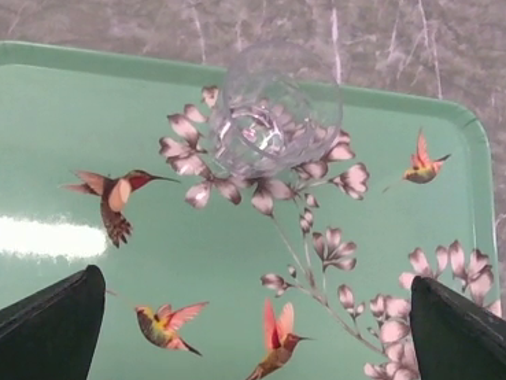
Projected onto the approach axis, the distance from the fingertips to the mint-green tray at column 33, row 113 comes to 22.0 cm.
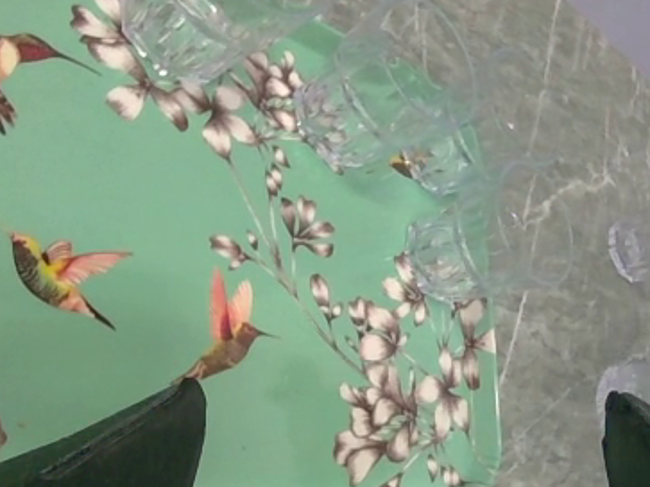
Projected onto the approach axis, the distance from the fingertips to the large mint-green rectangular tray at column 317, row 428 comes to 12.8 cm.
